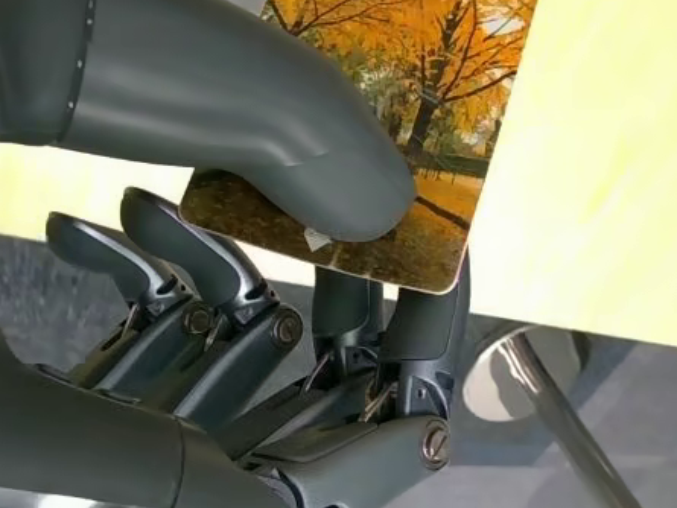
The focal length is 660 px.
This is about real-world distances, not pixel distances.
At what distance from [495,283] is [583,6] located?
0.125 meters

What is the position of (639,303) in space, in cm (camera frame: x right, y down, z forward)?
(16.3, 2.7, 34.2)

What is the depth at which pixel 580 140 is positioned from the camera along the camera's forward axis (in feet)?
0.871

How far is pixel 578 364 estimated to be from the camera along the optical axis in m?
1.615

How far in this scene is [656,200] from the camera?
299 millimetres

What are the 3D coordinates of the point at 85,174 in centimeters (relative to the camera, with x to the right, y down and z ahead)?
(-8.2, -2.6, 22.4)

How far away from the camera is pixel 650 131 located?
0.896ft

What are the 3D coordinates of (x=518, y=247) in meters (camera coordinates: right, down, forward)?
(0.081, -0.003, 0.292)

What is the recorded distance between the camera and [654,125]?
0.893 ft

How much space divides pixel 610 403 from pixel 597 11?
1.734 metres

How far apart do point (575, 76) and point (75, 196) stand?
0.185 meters

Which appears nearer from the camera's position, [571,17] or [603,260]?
[571,17]

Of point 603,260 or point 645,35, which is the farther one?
point 603,260

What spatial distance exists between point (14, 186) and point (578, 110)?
0.674 ft

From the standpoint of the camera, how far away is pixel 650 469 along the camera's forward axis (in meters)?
2.078

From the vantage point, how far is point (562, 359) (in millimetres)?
1610

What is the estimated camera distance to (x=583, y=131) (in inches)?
10.37

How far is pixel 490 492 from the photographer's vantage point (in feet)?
6.144

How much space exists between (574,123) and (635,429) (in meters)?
1.907

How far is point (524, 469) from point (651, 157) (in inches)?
68.93
